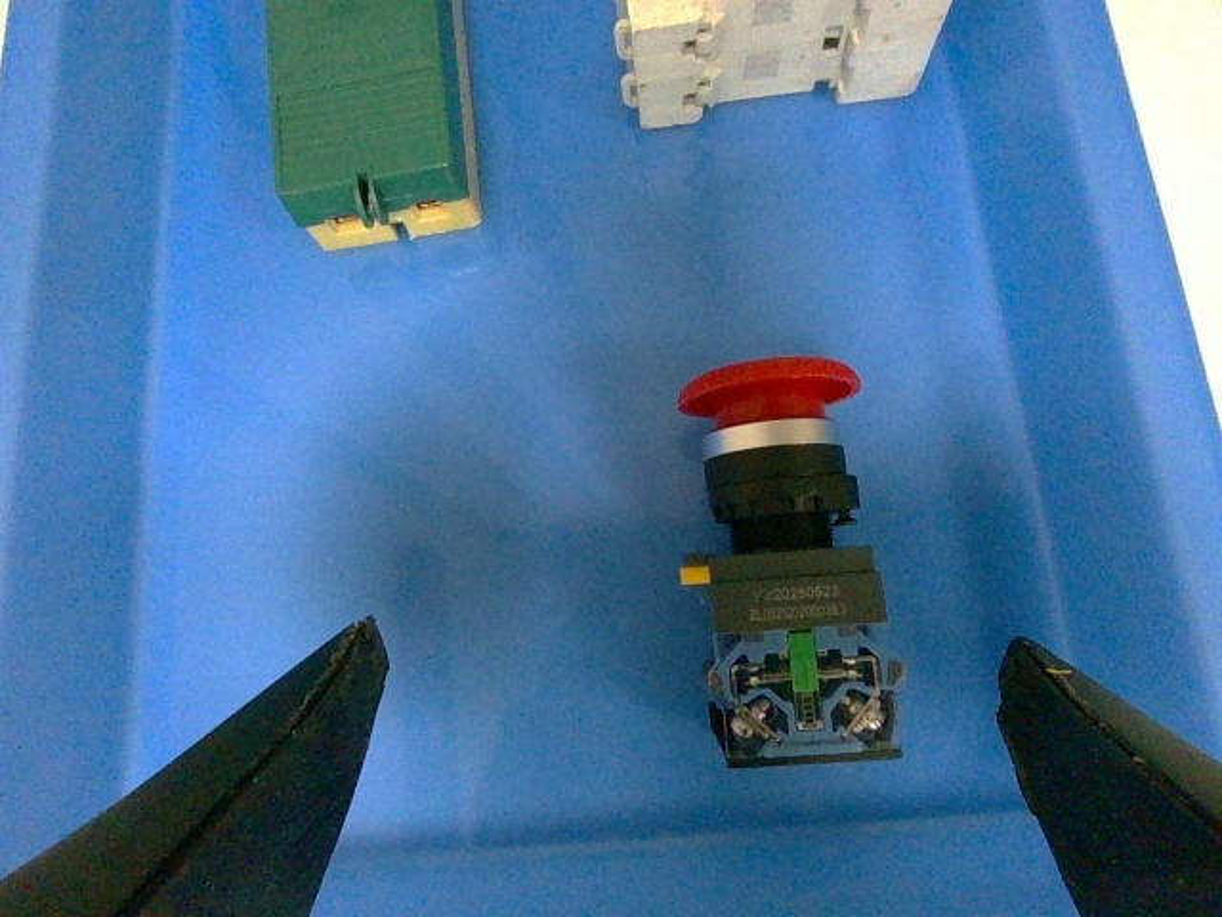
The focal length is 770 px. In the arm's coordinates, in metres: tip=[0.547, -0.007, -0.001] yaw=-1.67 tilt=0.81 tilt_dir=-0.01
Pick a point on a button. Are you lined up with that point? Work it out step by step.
Button: at (793, 593)
Where the gripper would land if it went straight down: (674, 657)
Offset right in the picture ≈ 0.023 m
Offset up in the picture ≈ 0.010 m
Picture right, in the arm's axes = (cos(yaw), sin(yaw)) = (cos(-1.67), sin(-1.67)) = (-0.099, -0.995)
Picture up, in the arm's axes = (-sin(yaw), cos(yaw)) = (0.995, -0.099)
Move = offset right · picture right + offset up · picture up = 0.023 · (-0.099, -0.995) + 0.010 · (0.995, -0.099) = (0.008, -0.024) m
Goal = tip + move = (0.547, -0.007) + (0.008, -0.024) = (0.555, -0.031) m
Distance to move = √(0.008² + (-0.024)²) = 0.025 m
Lined up (within 0.02 m)? 0.025 ≥ 0.02, so no
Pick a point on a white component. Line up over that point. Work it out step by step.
White component: at (779, 54)
Where the gripper would land if it went straight down: (674, 657)
Offset right in the picture ≈ 0.027 m
Offset up in the picture ≈ 0.141 m
Picture right, in the arm's axes = (cos(yaw), sin(yaw)) = (cos(-1.67), sin(-1.67)) = (-0.099, -0.995)
Picture up, in the arm's axes = (-sin(yaw), cos(yaw)) = (0.995, -0.099)
Move = offset right · picture right + offset up · picture up = 0.027 · (-0.099, -0.995) + 0.141 · (0.995, -0.099) = (0.138, -0.041) m
Goal = tip + move = (0.547, -0.007) + (0.138, -0.041) = (0.685, -0.048) m
Distance to move = √(0.138² + (-0.041)²) = 0.144 m
Lined up before moving (within 0.02 m)? 0.144 ≥ 0.02, so no
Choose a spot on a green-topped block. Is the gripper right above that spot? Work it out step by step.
Green-topped block: at (369, 115)
Where the gripper would land if it went straight down: (674, 657)
Offset right in the picture ≈ -0.070 m
Offset up in the picture ≈ 0.121 m
Picture right, in the arm's axes = (cos(yaw), sin(yaw)) = (cos(-1.67), sin(-1.67)) = (-0.099, -0.995)
Picture up, in the arm's axes = (-sin(yaw), cos(yaw)) = (0.995, -0.099)
Move = offset right · picture right + offset up · picture up = -0.070 · (-0.099, -0.995) + 0.121 · (0.995, -0.099) = (0.127, 0.058) m
Goal = tip + move = (0.547, -0.007) + (0.127, 0.058) = (0.674, 0.051) m
Distance to move = √(0.127² + 0.058²) = 0.140 m
Lined up (within 0.02 m)? 0.140 ≥ 0.02, so no
